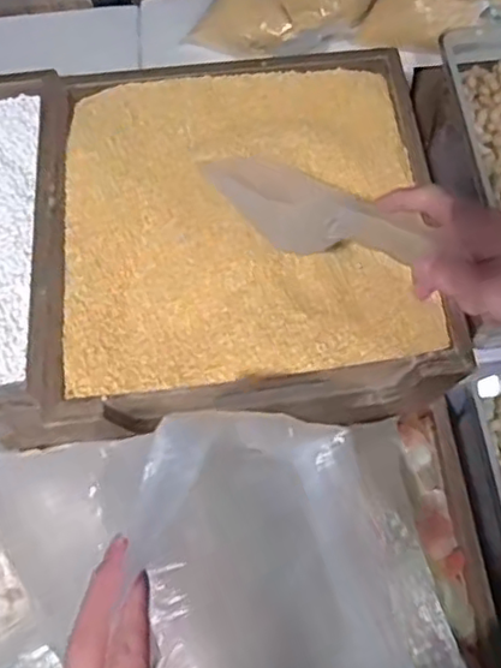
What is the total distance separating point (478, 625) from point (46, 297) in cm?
49.7

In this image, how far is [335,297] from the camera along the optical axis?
61.9 cm

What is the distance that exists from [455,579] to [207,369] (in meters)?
0.34

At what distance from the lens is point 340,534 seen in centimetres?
47.1

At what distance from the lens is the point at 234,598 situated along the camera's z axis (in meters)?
0.55

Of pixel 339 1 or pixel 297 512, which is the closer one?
pixel 297 512

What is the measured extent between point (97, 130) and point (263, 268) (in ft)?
0.69

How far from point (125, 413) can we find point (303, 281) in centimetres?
18.6

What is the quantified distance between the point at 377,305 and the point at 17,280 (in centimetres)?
32.5

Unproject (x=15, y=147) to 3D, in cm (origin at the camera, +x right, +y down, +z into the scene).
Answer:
(-23.5, -18.9, 72.8)

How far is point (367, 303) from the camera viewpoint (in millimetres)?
614

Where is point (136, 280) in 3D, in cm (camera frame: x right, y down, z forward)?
(-9.7, -4.8, 63.4)

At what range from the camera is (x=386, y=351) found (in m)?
0.59

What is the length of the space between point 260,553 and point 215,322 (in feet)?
0.61

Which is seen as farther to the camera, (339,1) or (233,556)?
(339,1)

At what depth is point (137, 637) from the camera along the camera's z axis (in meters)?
0.34

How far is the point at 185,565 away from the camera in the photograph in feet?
1.88

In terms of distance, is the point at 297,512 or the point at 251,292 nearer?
the point at 297,512

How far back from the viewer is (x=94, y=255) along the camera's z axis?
0.64 meters

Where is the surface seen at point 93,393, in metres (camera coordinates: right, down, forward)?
(-0.123, 0.044, 0.598)

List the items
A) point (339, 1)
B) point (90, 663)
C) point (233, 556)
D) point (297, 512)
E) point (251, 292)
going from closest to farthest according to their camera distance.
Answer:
point (90, 663) → point (297, 512) → point (233, 556) → point (251, 292) → point (339, 1)

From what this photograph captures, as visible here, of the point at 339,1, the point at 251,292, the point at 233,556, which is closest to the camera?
the point at 233,556

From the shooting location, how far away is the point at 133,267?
0.64 meters
